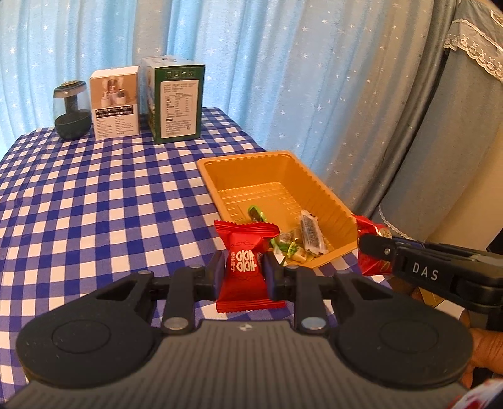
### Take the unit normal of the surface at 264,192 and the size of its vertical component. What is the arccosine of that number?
About 2°

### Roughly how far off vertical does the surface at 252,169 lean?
About 16°

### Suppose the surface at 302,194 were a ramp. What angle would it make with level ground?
About 76°

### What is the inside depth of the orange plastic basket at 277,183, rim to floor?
About 65 mm

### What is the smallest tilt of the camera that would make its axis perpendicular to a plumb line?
About 42°

